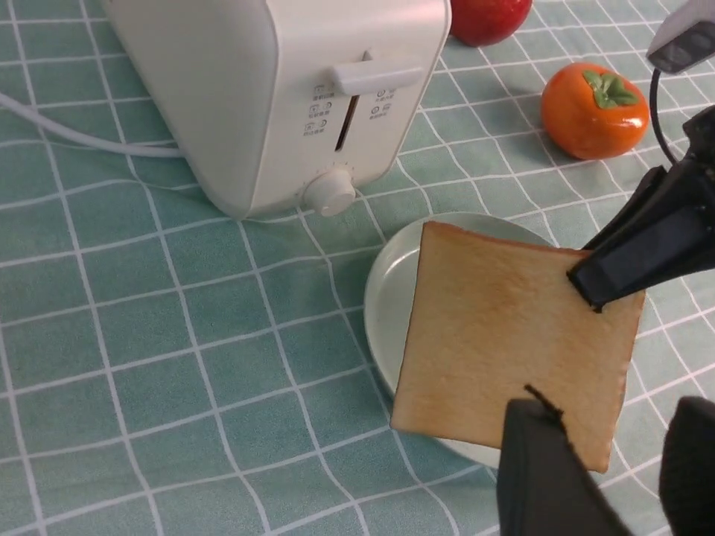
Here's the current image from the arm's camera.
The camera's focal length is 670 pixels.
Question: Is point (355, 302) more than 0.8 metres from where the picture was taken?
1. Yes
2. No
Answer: 2

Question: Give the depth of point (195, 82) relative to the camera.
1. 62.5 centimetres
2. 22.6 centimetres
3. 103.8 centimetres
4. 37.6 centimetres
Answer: 4

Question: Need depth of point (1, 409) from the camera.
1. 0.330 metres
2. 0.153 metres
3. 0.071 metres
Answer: 1

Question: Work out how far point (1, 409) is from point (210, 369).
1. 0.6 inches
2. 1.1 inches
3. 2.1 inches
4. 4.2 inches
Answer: 4

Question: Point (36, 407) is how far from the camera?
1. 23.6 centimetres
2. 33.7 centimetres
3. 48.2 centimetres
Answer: 2

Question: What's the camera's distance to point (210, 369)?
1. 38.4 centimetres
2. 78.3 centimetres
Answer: 1

